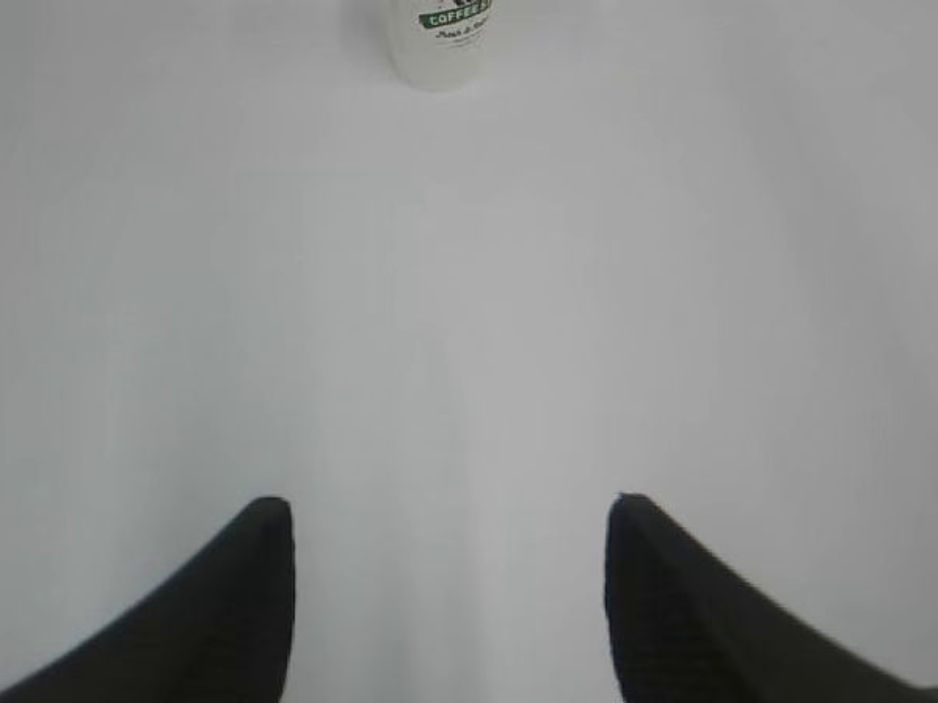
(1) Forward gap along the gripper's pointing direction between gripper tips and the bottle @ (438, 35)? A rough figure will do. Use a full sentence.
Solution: The forward offset of the bottle @ (438, 35) from the gripper's fingertips along the gripper's axis is 0.39 meters.
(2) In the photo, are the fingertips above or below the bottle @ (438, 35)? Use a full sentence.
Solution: In the photo, the fingertips are below the bottle @ (438, 35).
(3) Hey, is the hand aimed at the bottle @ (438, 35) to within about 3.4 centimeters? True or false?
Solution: False.
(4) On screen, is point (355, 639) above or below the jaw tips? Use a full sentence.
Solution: In the photo, point (355, 639) is below the jaw tips.
